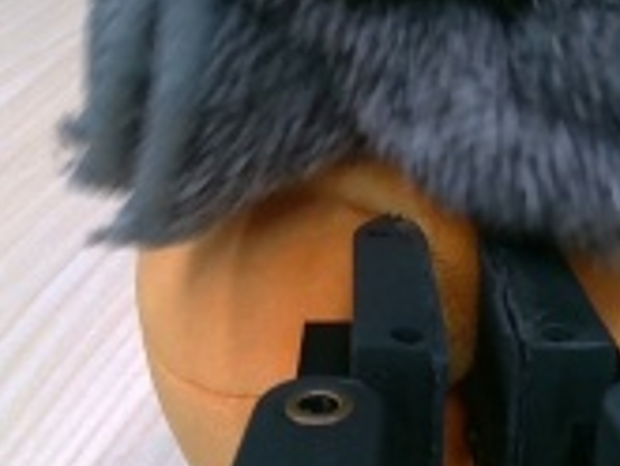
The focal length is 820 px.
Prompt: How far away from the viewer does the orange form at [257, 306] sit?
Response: approx. 11.8 cm

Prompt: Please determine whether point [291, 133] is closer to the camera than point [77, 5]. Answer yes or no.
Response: yes

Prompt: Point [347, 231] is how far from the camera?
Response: approx. 11.2 cm

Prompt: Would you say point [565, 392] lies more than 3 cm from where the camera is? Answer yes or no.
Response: yes

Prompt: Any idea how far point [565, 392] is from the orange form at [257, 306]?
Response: approx. 5.3 cm

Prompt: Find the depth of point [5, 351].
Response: approx. 28.0 cm

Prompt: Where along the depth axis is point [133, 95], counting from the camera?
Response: approx. 11.9 cm

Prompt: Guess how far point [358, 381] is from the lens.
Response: approx. 7.4 cm

